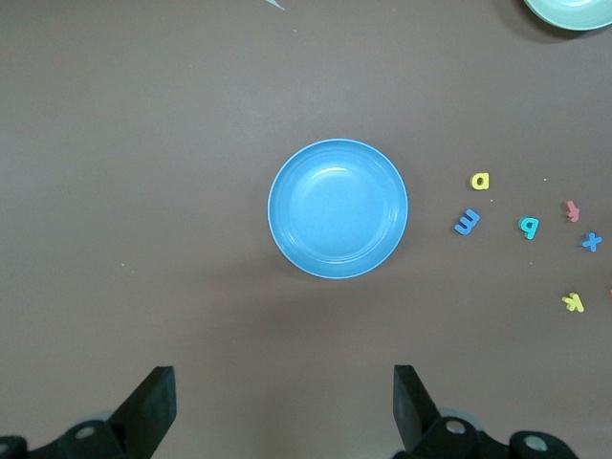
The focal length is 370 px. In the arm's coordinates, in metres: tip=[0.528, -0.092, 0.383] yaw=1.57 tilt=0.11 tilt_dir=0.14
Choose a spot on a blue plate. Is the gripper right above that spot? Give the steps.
Blue plate: pixel (337, 208)
Where the gripper would land: (297, 225)
Error right in the picture: about 0.057 m
Error up in the picture: about 0.023 m
Picture right, in the arm's axes = (cos(yaw), sin(yaw)) = (cos(1.57), sin(1.57)) = (0.001, 1.000)
Picture up, in the arm's axes = (-sin(yaw), cos(yaw)) = (-1.000, 0.001)
Move = error right * picture right + error up * picture up = 0.057 * (0.001, 1.000) + 0.023 * (-1.000, 0.001) = (-0.023, 0.057) m
New position = tip + move = (0.528, -0.092) + (-0.023, 0.057) = (0.505, -0.035) m
Distance to move = sqrt((-0.023)^2 + 0.057^2) = 0.061 m
Lined up (within 0.02 m)? 0.061 >= 0.02, so no
